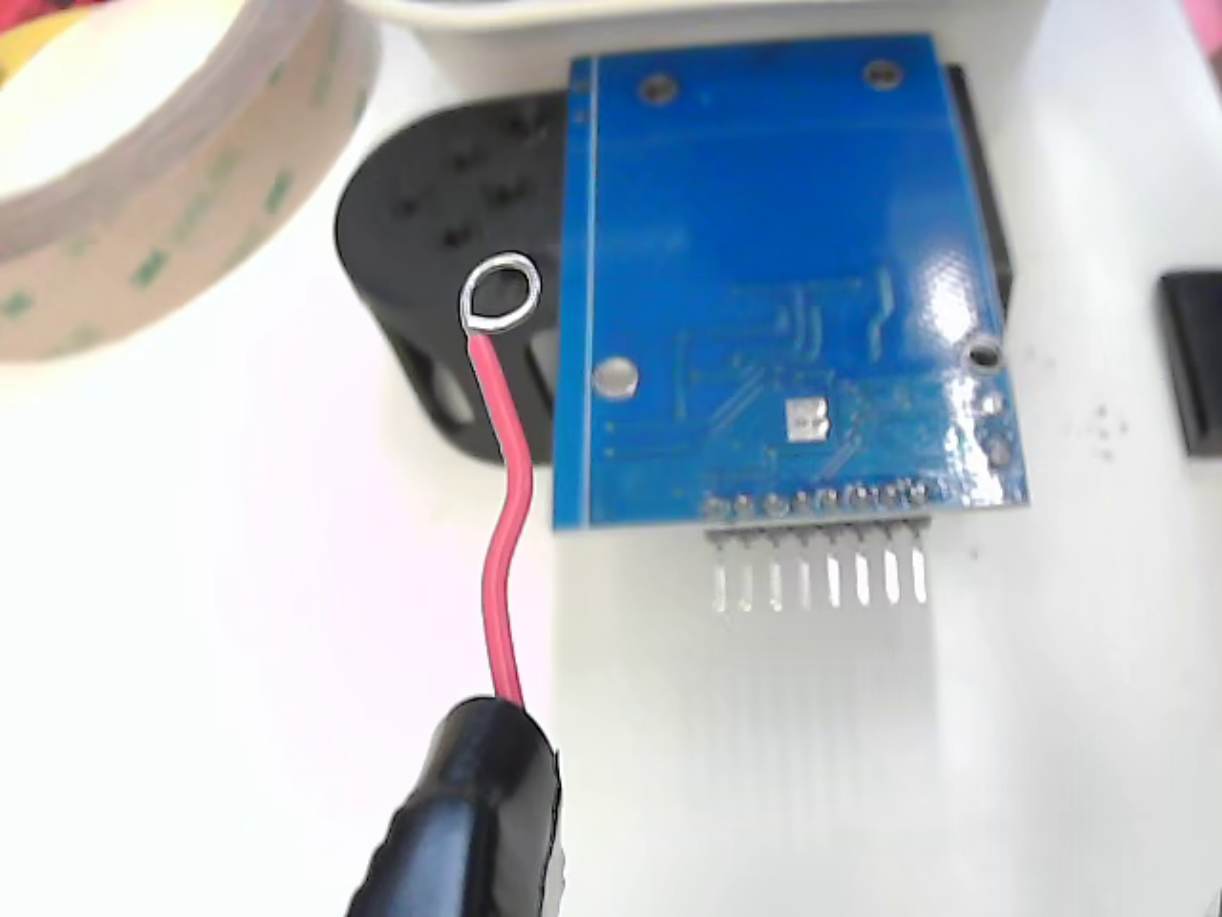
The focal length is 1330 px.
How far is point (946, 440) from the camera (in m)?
0.237
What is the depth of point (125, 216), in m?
0.342
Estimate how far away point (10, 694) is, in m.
0.322
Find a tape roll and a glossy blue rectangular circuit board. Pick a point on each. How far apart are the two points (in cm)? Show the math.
Tape roll: at (153, 172), depth ≈ 34.4 cm
Glossy blue rectangular circuit board: at (785, 285), depth ≈ 25.8 cm
Difference across the image ≈ 17.5 cm
Depth difference = 34.4 - 25.8 = 8.6 cm
Distance = √(difference across the image² + depth difference²) = √(17.5² + 8.6²) = 19.5 cm
